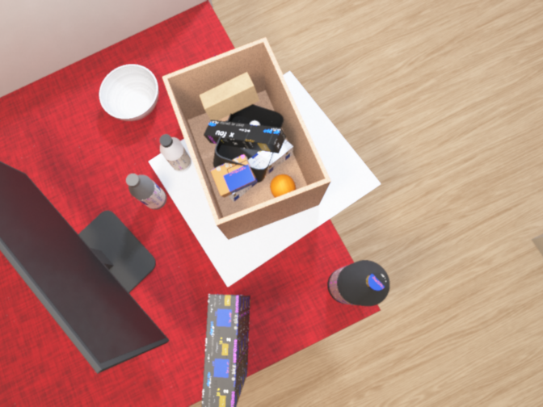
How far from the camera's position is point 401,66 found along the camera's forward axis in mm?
1996

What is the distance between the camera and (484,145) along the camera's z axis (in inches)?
74.48

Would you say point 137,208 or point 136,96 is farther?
point 136,96

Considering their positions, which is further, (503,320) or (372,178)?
(503,320)

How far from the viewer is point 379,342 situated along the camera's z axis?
1684 mm

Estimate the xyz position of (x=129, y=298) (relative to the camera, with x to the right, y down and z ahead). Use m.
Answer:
(-0.321, 0.215, 0.838)

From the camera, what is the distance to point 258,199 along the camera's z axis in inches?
40.47

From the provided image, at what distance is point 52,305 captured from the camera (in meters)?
0.524

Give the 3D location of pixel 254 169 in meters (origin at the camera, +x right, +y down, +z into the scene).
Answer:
(-0.038, -0.077, 0.852)

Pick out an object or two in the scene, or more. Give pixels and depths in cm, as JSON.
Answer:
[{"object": "box", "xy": [225, 350], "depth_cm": 63.7}, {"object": "monitor", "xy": [53, 250], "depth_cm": 68.7}, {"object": "bottle", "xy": [359, 283], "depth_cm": 71.0}]

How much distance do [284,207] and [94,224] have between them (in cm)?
53.1

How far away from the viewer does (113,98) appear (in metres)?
1.079

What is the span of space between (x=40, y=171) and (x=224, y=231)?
0.606 meters

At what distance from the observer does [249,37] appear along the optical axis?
204.9cm

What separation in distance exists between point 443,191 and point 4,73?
1786 millimetres

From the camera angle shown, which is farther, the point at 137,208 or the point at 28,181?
the point at 137,208

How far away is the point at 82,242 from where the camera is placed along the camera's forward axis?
0.875 m

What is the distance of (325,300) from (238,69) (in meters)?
0.620
